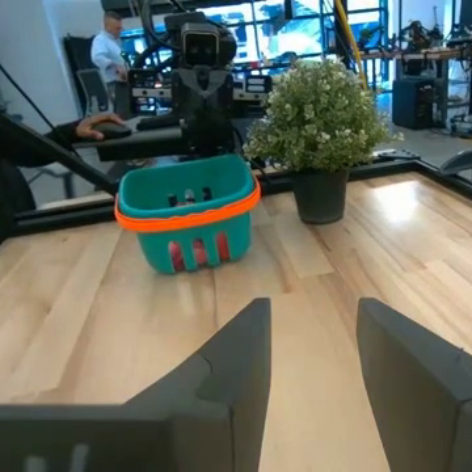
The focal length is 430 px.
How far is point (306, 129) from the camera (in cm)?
50.6
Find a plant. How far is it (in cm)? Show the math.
Pixel: (319, 131)
Opposite edges: (273, 89), (353, 165)
Apparent size = √((353 - 273)² + (165 - 89)²) = 110 px
Real size ≈ 13.8 cm
Depth = focal length · real size / apparent size = 430 · 13.8 / 110 = 53.9 cm
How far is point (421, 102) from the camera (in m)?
4.658
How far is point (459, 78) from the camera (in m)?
4.670
